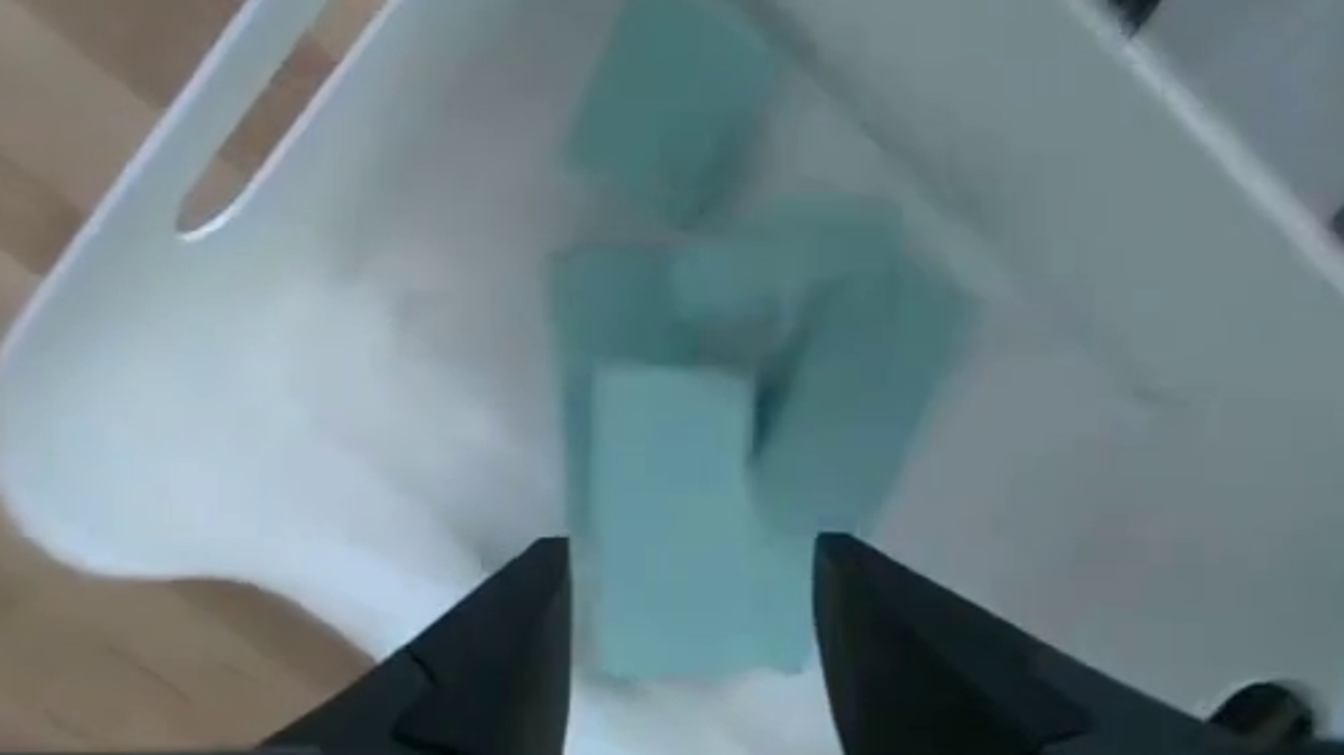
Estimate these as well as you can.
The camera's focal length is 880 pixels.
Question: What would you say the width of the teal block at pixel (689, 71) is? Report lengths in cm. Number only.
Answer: 3.5

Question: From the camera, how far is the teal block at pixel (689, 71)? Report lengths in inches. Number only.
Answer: 7.1

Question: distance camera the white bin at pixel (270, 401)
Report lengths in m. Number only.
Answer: 0.194

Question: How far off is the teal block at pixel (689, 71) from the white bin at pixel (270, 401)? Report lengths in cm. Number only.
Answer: 11.6

